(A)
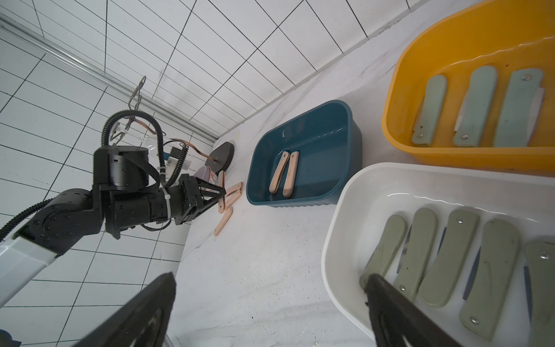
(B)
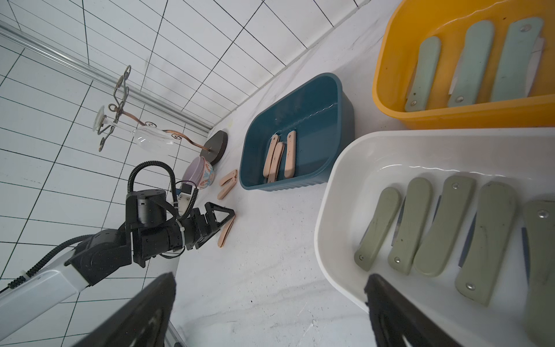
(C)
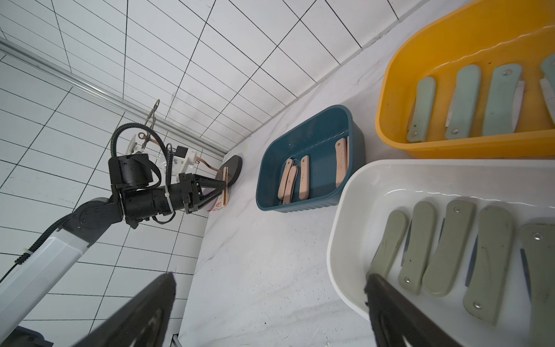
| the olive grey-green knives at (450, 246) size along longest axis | 99 mm. |
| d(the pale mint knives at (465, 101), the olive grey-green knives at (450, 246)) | 163 mm. |
